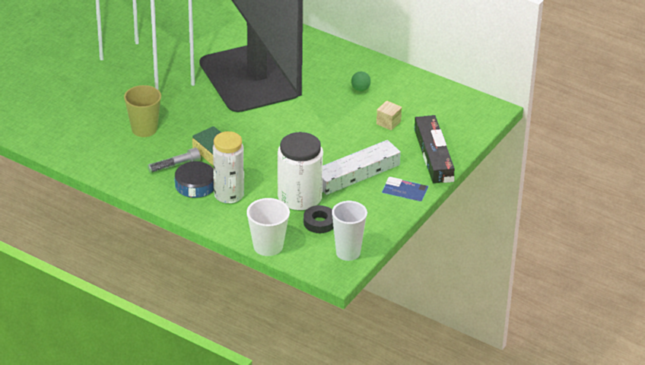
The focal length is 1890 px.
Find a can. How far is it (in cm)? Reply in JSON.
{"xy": [195, 179], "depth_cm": 386.0}
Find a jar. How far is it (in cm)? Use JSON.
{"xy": [228, 167], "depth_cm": 379.1}
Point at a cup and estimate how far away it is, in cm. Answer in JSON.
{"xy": [143, 109], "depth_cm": 396.3}
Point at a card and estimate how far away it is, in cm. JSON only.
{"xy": [405, 189], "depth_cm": 390.0}
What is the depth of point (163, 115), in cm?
408.3
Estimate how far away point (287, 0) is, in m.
3.81
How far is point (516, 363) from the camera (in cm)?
455.1
